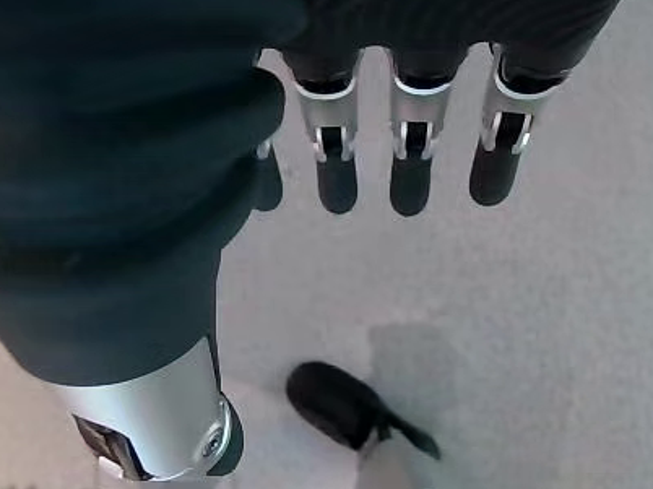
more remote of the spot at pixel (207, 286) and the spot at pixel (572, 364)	The spot at pixel (572, 364).
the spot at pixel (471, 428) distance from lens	0.564 m.
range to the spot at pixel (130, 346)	0.110 m.
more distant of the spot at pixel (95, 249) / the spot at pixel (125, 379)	The spot at pixel (125, 379).
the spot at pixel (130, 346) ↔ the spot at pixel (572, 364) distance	0.581 m.
